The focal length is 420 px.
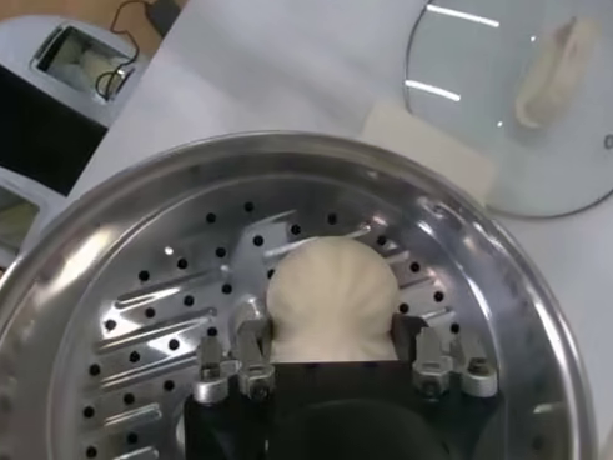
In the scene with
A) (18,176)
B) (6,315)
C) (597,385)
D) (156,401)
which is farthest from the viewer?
(18,176)

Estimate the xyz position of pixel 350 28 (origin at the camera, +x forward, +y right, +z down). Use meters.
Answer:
(0.422, 0.045, -0.206)

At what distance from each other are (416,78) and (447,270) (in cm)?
24.4

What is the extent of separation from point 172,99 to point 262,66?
0.10 metres

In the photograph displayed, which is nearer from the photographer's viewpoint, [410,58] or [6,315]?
[6,315]

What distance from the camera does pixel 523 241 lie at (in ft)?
1.30

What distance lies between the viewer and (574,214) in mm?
398

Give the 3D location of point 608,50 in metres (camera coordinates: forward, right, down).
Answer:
(0.409, 0.309, -0.183)

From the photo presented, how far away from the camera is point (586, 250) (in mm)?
397

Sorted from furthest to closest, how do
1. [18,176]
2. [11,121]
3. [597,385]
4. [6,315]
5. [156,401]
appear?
[18,176]
[11,121]
[597,385]
[156,401]
[6,315]

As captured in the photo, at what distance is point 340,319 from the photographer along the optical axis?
0.23 metres

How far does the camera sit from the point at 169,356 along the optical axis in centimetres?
25.0

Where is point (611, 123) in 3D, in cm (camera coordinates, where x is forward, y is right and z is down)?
(40.3, 30.8, -10.8)

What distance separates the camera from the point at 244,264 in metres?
0.26

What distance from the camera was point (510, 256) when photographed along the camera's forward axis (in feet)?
0.66

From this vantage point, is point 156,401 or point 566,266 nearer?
point 156,401

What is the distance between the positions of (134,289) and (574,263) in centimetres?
39.7

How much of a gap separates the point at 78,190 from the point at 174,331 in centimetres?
23.2

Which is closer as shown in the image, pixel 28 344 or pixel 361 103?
pixel 28 344

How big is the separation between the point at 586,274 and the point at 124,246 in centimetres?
41.3

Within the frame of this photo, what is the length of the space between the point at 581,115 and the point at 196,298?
405 millimetres

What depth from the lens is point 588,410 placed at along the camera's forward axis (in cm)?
17.8

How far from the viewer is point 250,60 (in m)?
0.42
